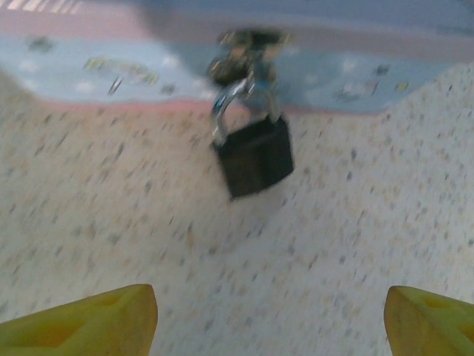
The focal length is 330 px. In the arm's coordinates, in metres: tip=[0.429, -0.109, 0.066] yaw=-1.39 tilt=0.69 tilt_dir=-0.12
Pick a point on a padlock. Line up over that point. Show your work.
Padlock: at (255, 157)
Spot straight below the gripper: (240, 281)
Offset right in the picture ≈ 0.001 m
Offset up in the picture ≈ 0.051 m
Picture right, in the arm's axes = (cos(yaw), sin(yaw)) = (cos(-1.39), sin(-1.39)) = (0.180, -0.984)
Picture up, in the arm's axes = (-sin(yaw), cos(yaw)) = (0.984, 0.180)
Move = offset right × picture right + offset up × picture up = 0.001 × (0.180, -0.984) + 0.051 × (0.984, 0.180) = (0.050, 0.008) m
Goal = tip + move = (0.429, -0.109) + (0.050, 0.008) = (0.479, -0.101) m
Length of the move = √(0.050² + 0.008²) = 0.051 m
Lined up before the move (within 0.02 m)? 0.051 ≥ 0.02, so no
